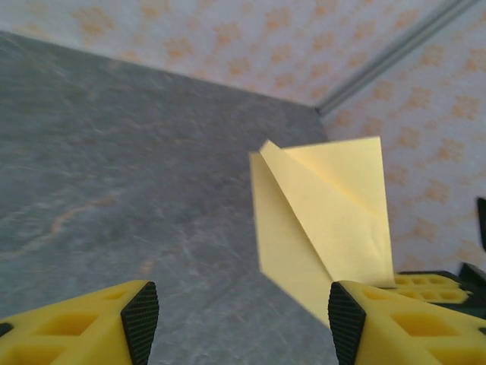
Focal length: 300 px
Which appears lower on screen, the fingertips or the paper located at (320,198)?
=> The fingertips
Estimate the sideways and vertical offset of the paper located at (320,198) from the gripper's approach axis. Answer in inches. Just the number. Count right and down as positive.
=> (2.0, 0.9)
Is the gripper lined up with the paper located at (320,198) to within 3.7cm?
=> No
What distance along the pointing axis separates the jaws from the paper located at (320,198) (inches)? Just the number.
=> 4.2
